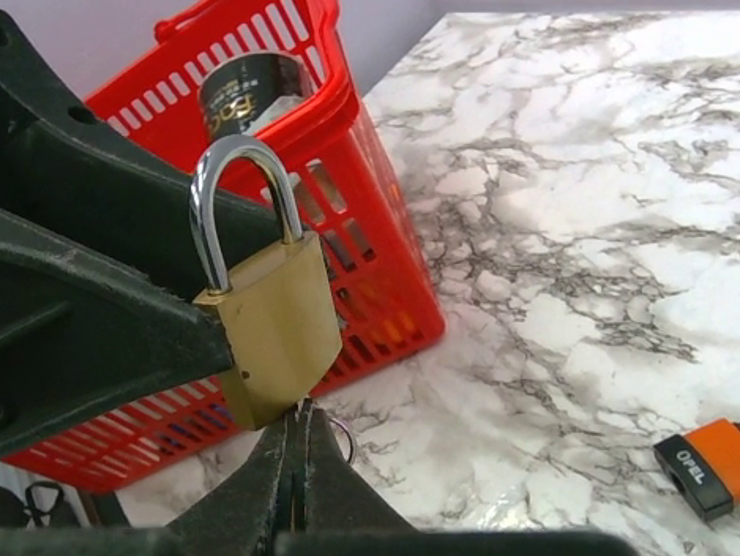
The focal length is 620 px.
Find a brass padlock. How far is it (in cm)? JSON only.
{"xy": [272, 302], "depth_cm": 12.9}
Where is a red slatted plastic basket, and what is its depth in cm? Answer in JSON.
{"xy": [280, 5], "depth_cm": 54.8}
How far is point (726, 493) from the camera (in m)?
0.32
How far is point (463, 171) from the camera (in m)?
0.61
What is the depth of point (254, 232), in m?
0.15
